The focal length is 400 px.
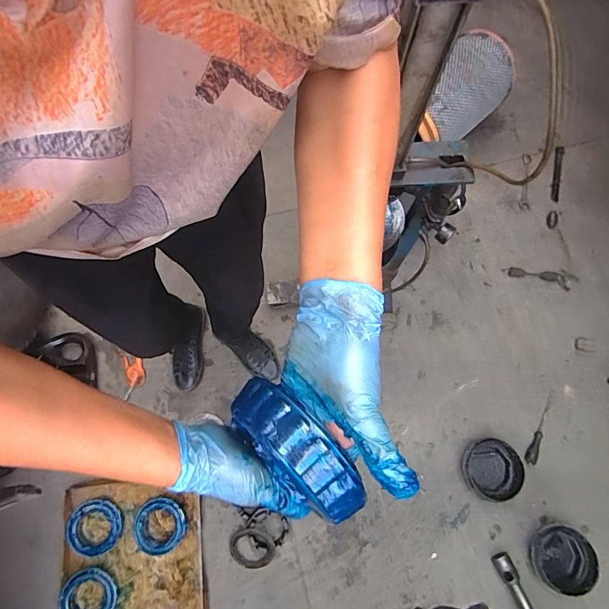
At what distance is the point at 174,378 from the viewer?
4.052 feet

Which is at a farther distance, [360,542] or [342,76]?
[360,542]

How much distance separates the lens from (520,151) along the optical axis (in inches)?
60.72

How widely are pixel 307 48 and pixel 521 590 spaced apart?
1368 millimetres

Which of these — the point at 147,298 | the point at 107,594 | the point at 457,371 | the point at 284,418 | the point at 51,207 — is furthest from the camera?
the point at 457,371

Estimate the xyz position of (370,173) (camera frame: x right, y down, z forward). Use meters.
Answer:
(0.050, -0.101, 0.313)

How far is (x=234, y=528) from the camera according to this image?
1.140 meters

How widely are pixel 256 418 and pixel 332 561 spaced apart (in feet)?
3.382

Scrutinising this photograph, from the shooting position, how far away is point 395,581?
111.4 centimetres

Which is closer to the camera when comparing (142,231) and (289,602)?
(142,231)

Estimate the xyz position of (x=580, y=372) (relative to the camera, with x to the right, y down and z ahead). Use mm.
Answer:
(868, 213, 1298)

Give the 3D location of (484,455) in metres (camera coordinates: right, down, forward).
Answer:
(0.530, 0.445, 1.207)

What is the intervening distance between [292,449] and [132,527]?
1.076 meters

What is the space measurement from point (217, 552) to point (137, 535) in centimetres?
22.3

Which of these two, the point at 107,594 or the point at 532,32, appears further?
the point at 532,32

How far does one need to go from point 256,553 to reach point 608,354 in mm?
1223

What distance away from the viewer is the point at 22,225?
0.738 ft

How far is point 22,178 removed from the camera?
0.651 ft

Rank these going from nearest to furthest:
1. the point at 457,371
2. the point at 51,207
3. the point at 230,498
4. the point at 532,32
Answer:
the point at 51,207 → the point at 230,498 → the point at 457,371 → the point at 532,32

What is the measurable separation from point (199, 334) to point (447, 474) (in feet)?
2.762

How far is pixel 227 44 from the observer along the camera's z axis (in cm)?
20.2

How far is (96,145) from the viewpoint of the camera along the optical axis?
19.5 centimetres

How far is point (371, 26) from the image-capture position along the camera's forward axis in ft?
0.880
